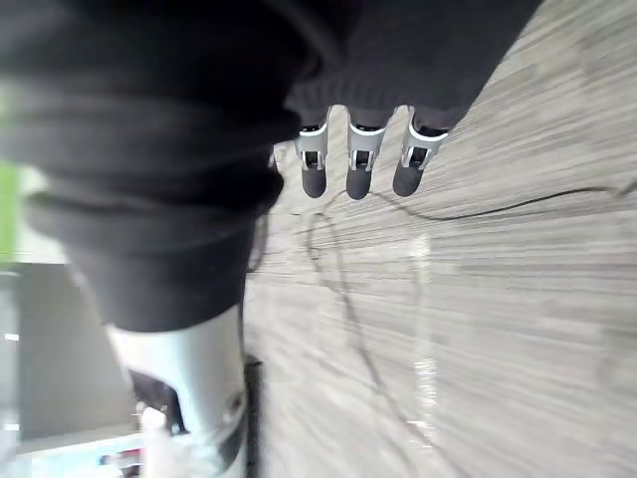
Input: The spot at pixel (591,385) from the spot at pixel (199,373), distance?
[a] 0.326 m
[b] 1.447 m
[c] 0.687 m
[d] 0.155 m
Output: c
Input: Using depth, how far is the spot at pixel (491,321) from the spot at pixel (96,68)?
[a] 0.773 m
[b] 0.439 m
Output: a
Input: is the camera less than 1 m away from the spot at pixel (459,453)
[a] Yes
[b] No
Output: a
